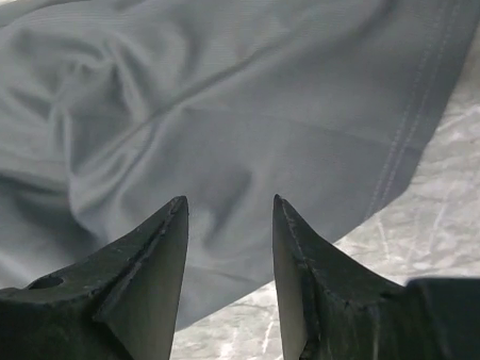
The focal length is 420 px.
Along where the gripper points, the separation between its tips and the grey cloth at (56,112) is 9.4 centimeters.
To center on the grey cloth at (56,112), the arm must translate left.
